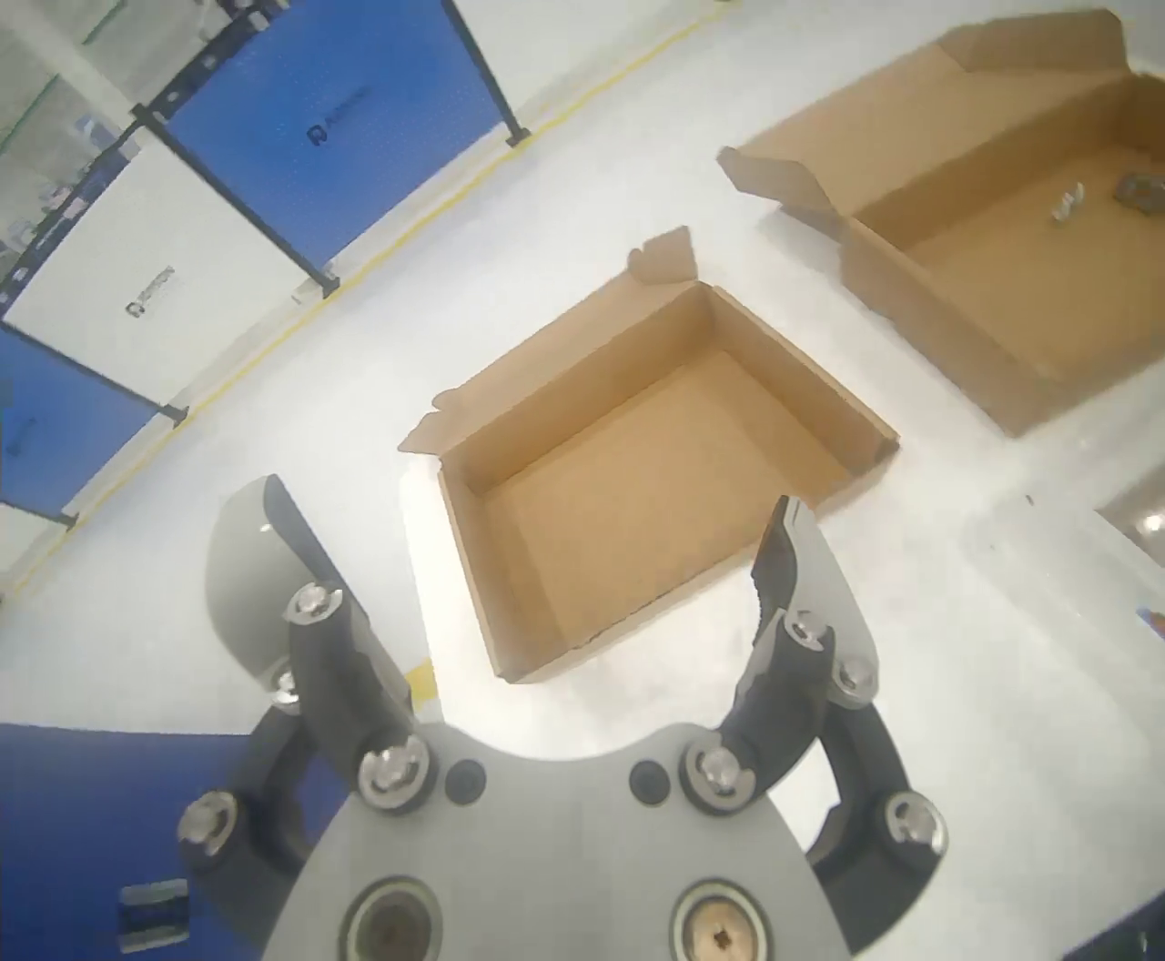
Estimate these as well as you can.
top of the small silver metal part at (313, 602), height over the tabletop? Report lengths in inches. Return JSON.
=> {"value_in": 12.0}
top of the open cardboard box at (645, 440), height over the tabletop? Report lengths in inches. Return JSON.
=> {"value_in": 2.5}
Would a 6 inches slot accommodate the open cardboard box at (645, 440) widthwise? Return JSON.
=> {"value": false}
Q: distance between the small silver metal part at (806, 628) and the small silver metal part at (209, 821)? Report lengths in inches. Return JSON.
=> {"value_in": 4.2}
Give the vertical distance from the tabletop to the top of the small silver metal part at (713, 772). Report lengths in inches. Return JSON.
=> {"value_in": 11.3}
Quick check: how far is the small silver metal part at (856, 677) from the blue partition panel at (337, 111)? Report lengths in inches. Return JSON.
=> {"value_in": 126.0}
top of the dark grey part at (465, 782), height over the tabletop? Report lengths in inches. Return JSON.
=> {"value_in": 11.7}
